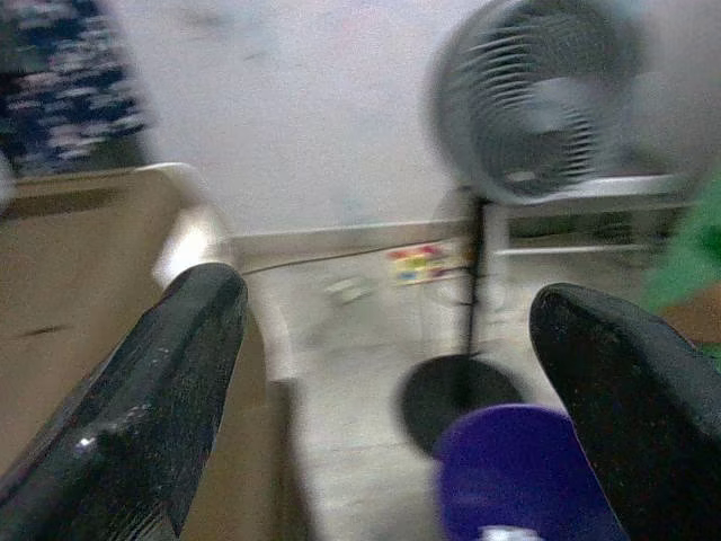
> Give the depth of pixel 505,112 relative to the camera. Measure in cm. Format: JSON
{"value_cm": 55.0}
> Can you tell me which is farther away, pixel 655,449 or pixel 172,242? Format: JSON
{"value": "pixel 172,242"}
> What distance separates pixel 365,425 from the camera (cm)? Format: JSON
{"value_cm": 98.2}
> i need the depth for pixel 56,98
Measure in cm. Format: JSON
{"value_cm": 84.7}
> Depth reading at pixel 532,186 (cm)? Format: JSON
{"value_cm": 59.8}
